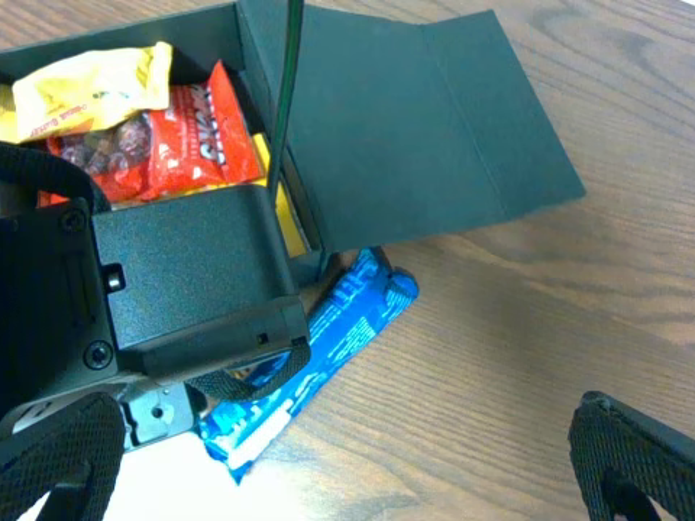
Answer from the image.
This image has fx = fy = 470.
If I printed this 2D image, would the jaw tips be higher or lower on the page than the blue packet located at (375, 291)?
Lower.

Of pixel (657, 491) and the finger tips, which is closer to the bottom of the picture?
Pixel (657, 491).

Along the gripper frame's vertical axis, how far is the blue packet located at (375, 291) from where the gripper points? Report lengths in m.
0.083 metres down.

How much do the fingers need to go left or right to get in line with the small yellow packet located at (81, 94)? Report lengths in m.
0.176 metres left.

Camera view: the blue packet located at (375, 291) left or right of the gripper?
Right.

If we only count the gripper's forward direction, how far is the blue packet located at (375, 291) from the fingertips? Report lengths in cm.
21.2 centimetres.

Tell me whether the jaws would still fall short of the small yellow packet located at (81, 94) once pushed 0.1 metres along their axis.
Yes.

